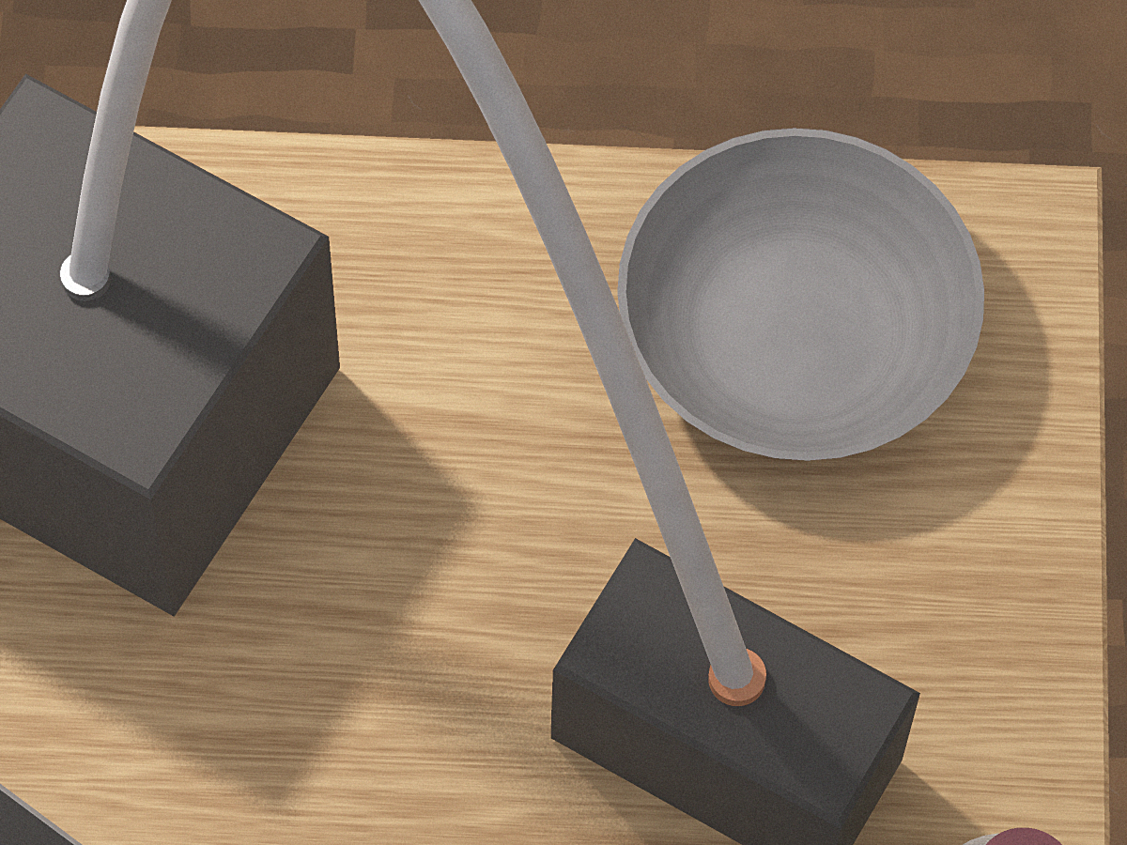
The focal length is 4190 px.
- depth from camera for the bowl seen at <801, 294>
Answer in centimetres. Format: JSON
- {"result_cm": 147}
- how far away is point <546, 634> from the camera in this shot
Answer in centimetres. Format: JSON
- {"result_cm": 142}
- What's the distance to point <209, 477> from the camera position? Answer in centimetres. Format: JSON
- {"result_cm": 138}
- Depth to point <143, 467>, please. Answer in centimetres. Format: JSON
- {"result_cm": 133}
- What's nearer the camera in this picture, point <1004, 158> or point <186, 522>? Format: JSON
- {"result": "point <186, 522>"}
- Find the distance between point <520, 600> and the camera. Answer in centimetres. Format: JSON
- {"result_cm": 143}
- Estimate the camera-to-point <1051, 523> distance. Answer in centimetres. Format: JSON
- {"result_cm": 144}
